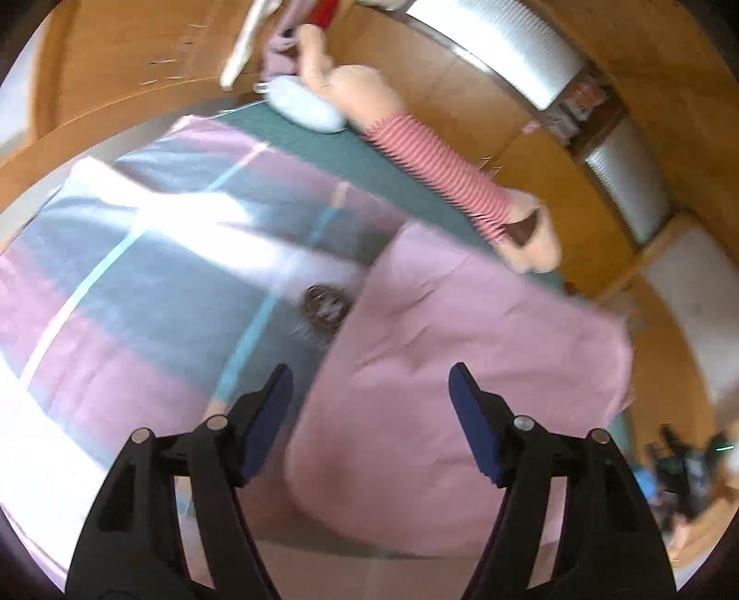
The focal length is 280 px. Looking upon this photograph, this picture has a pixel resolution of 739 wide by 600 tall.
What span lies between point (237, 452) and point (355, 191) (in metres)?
0.575

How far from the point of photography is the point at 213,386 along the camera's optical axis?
0.228 meters

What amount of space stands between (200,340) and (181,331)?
0.023m

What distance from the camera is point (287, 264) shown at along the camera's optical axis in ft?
1.160

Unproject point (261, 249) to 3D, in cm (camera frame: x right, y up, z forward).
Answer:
(-13.6, 5.6, 33.8)

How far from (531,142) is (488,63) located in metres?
0.366

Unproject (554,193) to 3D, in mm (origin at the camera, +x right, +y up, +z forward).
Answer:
(804, 438, 987)

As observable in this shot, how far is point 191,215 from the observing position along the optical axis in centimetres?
29.9

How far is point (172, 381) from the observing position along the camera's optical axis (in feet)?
0.680

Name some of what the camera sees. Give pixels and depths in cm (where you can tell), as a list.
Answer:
- green sheet (370, 166): 70.5 cm
- striped red plush toy (439, 171): 77.5 cm
- large pink garment (423, 400)

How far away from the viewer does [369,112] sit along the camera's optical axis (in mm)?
677

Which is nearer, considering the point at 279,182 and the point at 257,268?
the point at 257,268

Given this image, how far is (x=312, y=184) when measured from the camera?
1.670ft

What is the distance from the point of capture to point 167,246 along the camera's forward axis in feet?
0.911

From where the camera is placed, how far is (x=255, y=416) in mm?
79

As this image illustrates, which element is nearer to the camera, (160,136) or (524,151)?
(160,136)

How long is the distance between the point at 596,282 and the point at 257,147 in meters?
1.680

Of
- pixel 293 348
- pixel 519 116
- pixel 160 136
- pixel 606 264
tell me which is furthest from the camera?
pixel 606 264
